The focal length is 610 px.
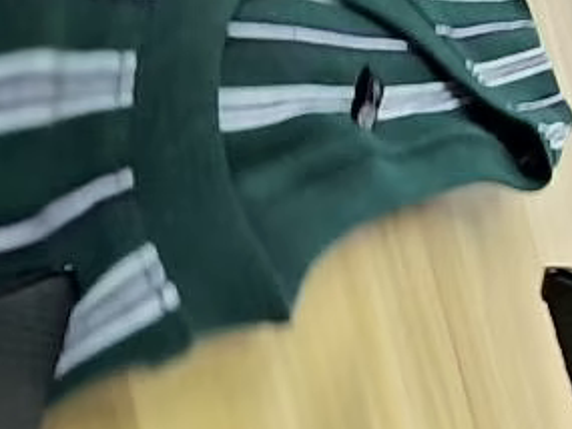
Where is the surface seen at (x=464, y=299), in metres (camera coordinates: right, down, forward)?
(0.064, 0.031, 0.220)

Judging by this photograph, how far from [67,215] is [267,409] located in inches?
2.50

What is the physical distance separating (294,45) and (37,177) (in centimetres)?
7.7

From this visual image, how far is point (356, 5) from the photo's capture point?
0.186m

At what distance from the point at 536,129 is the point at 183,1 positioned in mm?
170

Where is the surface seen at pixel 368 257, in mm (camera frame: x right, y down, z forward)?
(25, 13, 186)

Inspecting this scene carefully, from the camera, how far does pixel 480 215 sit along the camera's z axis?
0.806ft

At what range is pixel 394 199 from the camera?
0.181 meters

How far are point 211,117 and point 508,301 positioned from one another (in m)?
0.159

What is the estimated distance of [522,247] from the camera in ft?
0.874

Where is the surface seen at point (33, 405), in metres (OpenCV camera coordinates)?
(-0.034, 0.026, 0.080)

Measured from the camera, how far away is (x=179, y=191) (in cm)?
12.8

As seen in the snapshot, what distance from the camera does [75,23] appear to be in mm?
119

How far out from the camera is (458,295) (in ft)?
0.716

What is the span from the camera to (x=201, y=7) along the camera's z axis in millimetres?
140

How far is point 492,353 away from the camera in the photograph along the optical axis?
0.733ft

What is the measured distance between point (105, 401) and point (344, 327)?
7.8 centimetres

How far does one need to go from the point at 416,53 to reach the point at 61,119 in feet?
0.429
